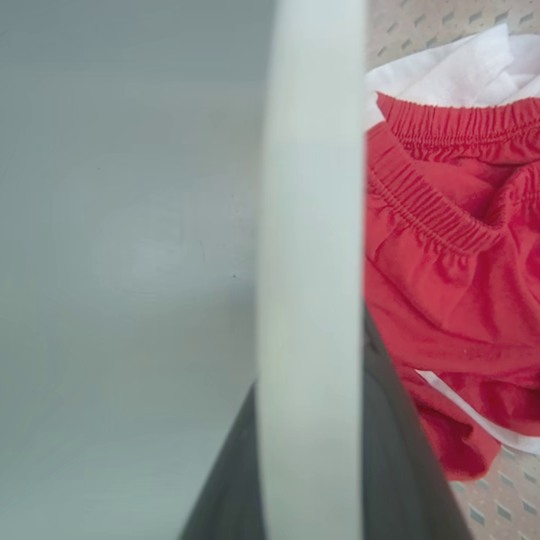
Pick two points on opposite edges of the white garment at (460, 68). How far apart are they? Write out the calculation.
True size ≈ 2.7 cm
Edges: (456, 41), (467, 106)
Apparent size = √((467 − 456)² + (106 − 41)²) = 66 px
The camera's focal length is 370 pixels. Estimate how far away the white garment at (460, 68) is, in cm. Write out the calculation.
Distance = focal length × true size / apparent size = 370 × 2.7 / 66 = 15.1 cm
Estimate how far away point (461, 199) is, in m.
0.149
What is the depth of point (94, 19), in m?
0.163
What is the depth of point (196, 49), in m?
0.173
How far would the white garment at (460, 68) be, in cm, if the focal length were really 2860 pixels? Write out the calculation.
Distance = focal length × true size / apparent size = 2860 × 2.7 / 66 = 117.0 cm
